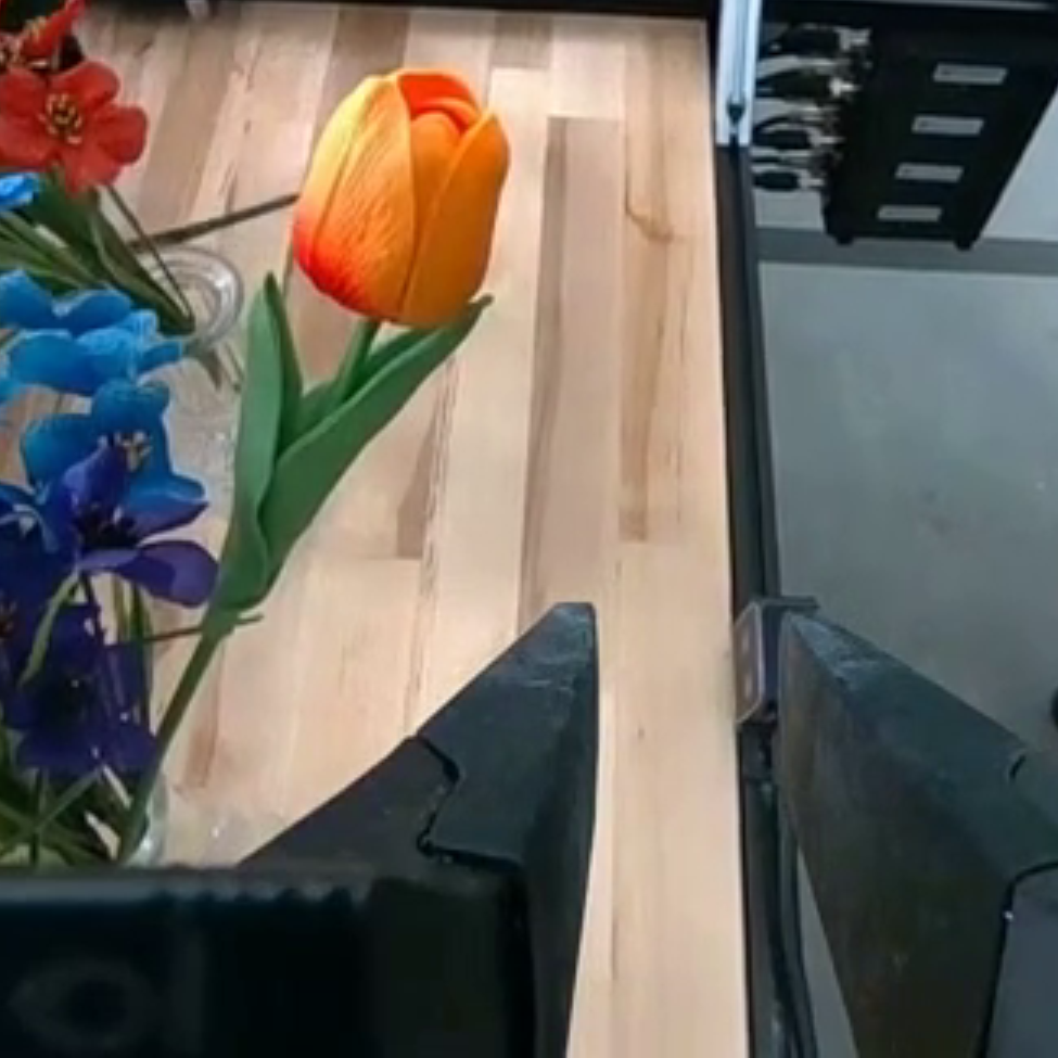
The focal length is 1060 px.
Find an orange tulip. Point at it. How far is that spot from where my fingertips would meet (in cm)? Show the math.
Where the fingertips would meet: at (703, 665), depth ≈ 11.0 cm
Orange tulip: at (415, 157), depth ≈ 17.0 cm
Forward = object depth − fingertip depth = 17.0 − 11.0 = 6.0 cm
Right of the fingertips ≈ -4.1 cm
Down from the fingertips ≈ -7.1 cm
Straight-line distance = √(forward² + right² + down²) = √(6.0² + (-4.1)² + (-7.1)²) = 10.2 cm
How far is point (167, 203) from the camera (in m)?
0.571
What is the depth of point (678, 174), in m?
0.600
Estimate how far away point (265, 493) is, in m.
0.217
